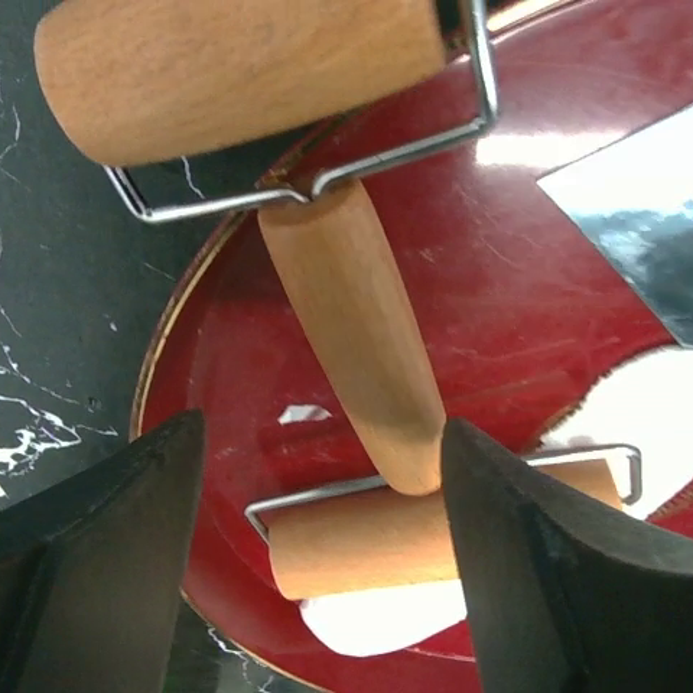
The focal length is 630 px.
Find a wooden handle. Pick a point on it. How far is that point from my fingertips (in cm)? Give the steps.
Where the fingertips would meet: pixel (318, 427), depth ~ 14.9 cm
Wooden handle: pixel (184, 78), depth ~ 8.8 cm
Ahead = object depth - fingertip depth = 8.8 - 14.9 = -6.1 cm
Right of the fingertips ~ -1.8 cm
Down from the fingertips ~ -5.7 cm
Distance = sqrt(ahead**2 + right**2 + down**2) = sqrt((-6.1)**2 + (-1.8)**2 + (-5.7)**2) = 8.5 cm
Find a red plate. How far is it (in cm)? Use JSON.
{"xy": [532, 316], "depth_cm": 16.6}
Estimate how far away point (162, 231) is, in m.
0.156
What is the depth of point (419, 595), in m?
0.238
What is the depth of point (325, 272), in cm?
11.9
